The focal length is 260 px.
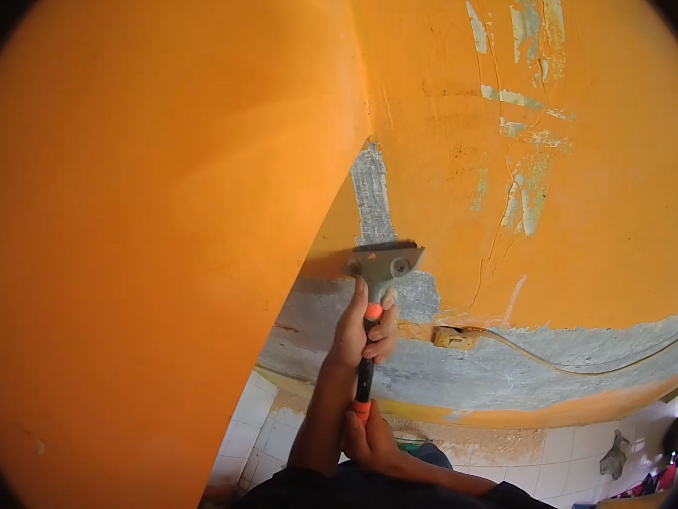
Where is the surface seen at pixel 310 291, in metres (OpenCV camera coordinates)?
(-0.052, 0.067, 0.464)

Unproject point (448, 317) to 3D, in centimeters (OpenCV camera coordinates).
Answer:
(17.8, 10.2, 38.7)

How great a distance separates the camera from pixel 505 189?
7.72 inches

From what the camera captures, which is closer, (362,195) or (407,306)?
(362,195)

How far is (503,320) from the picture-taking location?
13.77 inches

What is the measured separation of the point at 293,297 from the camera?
1.678 ft

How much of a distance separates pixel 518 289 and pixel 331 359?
0.265 metres

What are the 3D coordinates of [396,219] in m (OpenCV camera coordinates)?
(0.060, -0.037, 0.271)

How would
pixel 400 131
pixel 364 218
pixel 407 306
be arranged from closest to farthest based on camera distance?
pixel 400 131
pixel 364 218
pixel 407 306

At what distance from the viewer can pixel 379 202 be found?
26.1cm

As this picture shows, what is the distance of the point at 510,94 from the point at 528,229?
14.3 centimetres

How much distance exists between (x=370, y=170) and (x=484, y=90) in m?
0.128

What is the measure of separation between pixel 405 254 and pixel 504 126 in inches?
6.75

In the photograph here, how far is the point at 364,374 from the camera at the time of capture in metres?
0.306

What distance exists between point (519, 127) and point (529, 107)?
0.068ft

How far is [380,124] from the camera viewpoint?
0.193 metres

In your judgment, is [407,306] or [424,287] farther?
[407,306]

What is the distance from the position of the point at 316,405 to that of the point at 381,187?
0.293m

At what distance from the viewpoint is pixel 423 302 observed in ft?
1.225

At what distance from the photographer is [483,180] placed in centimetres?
19.9

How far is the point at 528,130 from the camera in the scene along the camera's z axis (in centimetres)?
14.7

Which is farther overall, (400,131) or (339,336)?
(339,336)

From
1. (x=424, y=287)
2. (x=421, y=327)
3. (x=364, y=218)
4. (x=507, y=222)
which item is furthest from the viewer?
(x=421, y=327)
